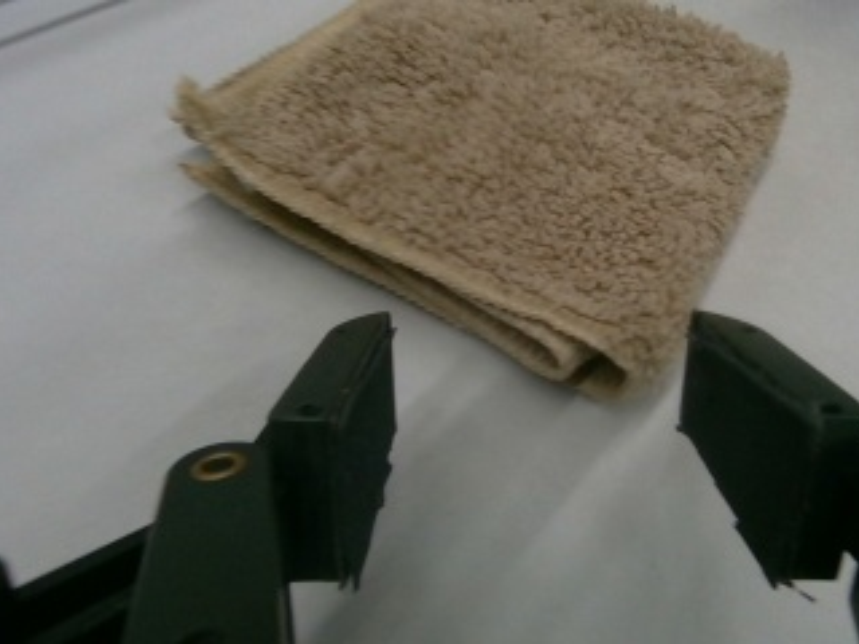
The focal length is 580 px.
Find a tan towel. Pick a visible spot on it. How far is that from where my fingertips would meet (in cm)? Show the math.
Where the fingertips would meet: at (528, 360), depth ≈ 11.4 cm
Tan towel: at (503, 148), depth ≈ 14.7 cm
Forward = object depth - fingertip depth = 14.7 - 11.4 = 3.3 cm
Right of the fingertips ≈ -0.3 cm
Down from the fingertips ≈ -5.1 cm
Distance = √(forward² + right² + down²) = √(3.3² + (-0.3)² + (-5.1)²) = 6.1 cm
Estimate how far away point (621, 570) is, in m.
0.11
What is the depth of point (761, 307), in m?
0.15
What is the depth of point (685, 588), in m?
0.11
